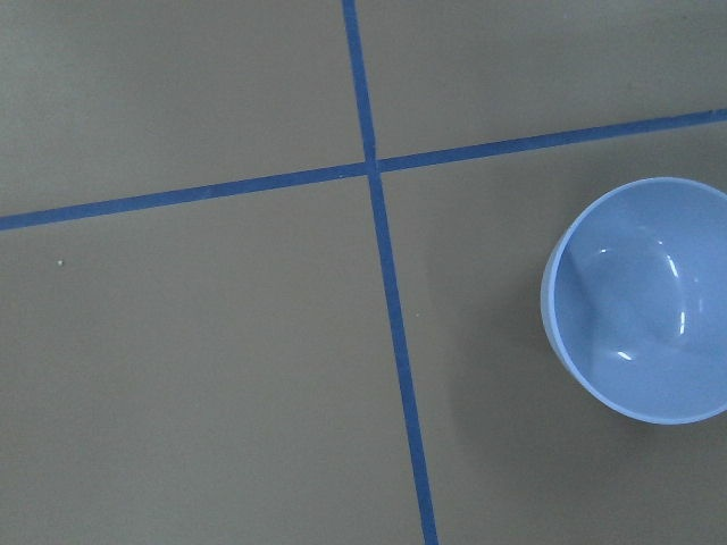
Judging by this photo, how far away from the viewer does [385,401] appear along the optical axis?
38.6cm

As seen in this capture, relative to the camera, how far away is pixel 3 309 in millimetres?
382

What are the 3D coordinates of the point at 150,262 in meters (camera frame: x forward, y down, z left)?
(0.387, -0.009, 0.156)

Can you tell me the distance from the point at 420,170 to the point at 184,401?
0.797 ft

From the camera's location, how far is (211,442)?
0.381m

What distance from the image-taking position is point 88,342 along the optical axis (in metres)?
0.382

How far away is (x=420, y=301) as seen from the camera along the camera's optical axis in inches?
15.40

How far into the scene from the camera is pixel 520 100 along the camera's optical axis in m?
0.403

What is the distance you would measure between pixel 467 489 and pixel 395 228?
0.198m

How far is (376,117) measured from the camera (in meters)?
0.399

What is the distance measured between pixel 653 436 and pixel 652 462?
19mm

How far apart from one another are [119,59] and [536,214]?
1.100 ft

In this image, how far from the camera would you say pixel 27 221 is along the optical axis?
1.268 ft

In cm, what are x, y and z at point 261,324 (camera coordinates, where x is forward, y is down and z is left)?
(38.7, 3.6, 7.5)

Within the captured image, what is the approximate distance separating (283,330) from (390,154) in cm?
15.4

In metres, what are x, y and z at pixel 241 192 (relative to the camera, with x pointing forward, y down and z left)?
(0.393, -0.061, 0.091)

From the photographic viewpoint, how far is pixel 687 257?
384mm

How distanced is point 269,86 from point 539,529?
0.383 metres
